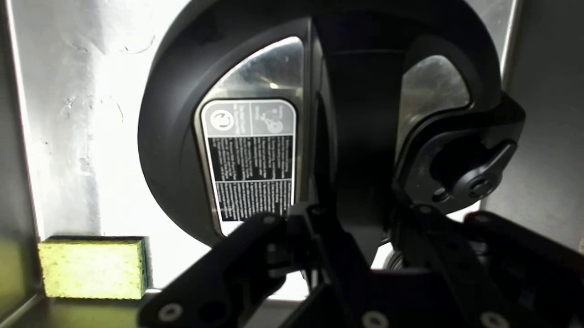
Need the closer of the spot at (x=427, y=92) and the spot at (x=389, y=80) to the camera.
Answer: spot at (x=389, y=80)
Is the spot at (x=508, y=233) further back in the scene than the spot at (x=67, y=160)?
Answer: No
The spot at (x=67, y=160) from the spot at (x=427, y=92), distance, in mm?
Answer: 398
